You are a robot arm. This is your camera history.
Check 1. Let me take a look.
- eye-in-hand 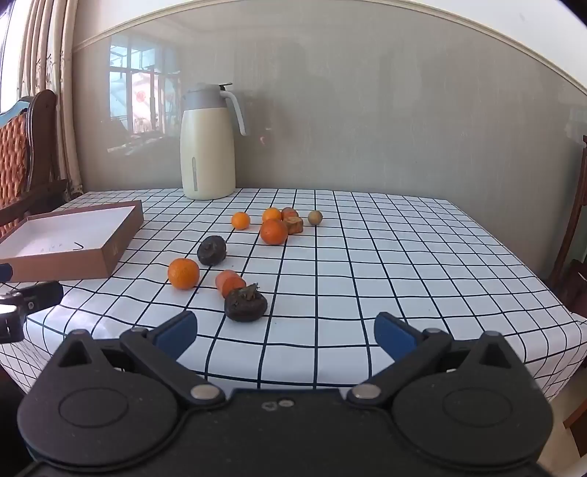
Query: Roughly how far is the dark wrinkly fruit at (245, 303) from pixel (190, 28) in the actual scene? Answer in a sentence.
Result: The real-world distance between the dark wrinkly fruit at (245, 303) and pixel (190, 28) is approximately 75.8 cm.
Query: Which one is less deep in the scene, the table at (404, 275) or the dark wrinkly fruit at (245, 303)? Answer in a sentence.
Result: Of the table at (404, 275) and the dark wrinkly fruit at (245, 303), the one in front from the camera's view is the dark wrinkly fruit.
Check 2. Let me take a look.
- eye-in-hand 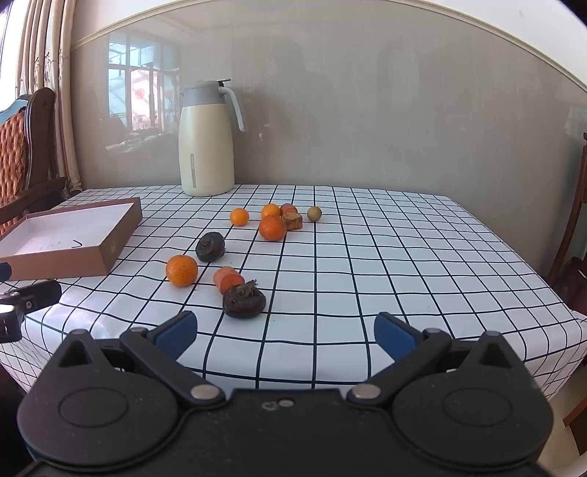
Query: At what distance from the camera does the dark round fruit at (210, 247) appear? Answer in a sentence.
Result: The z-distance from the camera to the dark round fruit at (210, 247) is 35.5 cm.
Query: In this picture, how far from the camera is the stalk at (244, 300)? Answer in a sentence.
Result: The stalk at (244, 300) is at a depth of 26.4 cm.
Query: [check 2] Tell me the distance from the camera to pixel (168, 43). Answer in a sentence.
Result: Pixel (168, 43) lies at roughly 55.8 cm from the camera.
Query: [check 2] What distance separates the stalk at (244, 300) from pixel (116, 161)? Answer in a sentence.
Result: The straight-line distance between the stalk at (244, 300) and pixel (116, 161) is 77.0 cm.
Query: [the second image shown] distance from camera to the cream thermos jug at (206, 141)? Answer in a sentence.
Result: The depth of the cream thermos jug at (206, 141) is 56.0 cm.
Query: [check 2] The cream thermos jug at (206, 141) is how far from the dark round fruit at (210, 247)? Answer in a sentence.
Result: A string stretched from the dark round fruit at (210, 247) to the cream thermos jug at (206, 141) would measure 32.3 cm.
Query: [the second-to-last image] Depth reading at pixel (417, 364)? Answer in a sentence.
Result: The distance between the lens and pixel (417, 364) is 6.6 cm.
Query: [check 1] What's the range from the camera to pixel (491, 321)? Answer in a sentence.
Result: By my estimate, pixel (491, 321) is 24.8 cm from the camera.
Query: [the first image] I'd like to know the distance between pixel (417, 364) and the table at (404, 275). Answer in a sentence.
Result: The direct distance between pixel (417, 364) and the table at (404, 275) works out to 30.4 cm.
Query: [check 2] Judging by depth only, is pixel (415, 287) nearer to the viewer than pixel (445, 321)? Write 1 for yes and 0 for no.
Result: 0
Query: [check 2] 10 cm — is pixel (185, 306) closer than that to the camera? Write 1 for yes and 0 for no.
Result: 0
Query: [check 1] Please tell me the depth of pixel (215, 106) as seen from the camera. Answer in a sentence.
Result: Pixel (215, 106) sits 54.2 cm from the camera.
